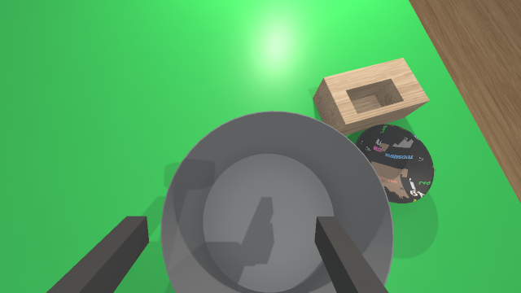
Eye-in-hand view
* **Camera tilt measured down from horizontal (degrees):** 71
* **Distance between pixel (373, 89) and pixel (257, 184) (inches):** 8
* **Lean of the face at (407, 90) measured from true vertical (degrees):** 90
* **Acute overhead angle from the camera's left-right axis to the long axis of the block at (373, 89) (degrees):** 18
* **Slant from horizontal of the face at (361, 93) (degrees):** 90
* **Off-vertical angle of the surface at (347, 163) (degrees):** 7
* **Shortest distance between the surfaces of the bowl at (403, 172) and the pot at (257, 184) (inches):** 1
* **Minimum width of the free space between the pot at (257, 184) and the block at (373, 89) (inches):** 2
